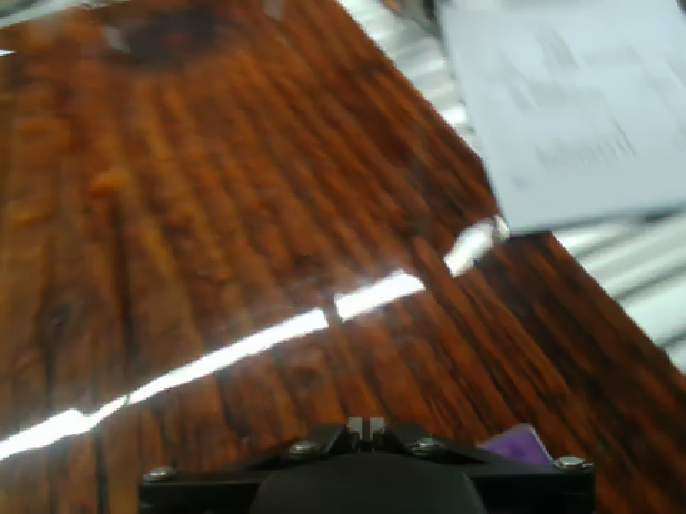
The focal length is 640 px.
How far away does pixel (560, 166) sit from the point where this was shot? About 42.4 centimeters.
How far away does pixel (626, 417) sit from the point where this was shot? About 32.7 centimeters.
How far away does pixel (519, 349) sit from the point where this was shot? About 36.0 centimeters.
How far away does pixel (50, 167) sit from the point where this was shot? About 53.3 centimeters.
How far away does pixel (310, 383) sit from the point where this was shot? About 37.7 centimeters.
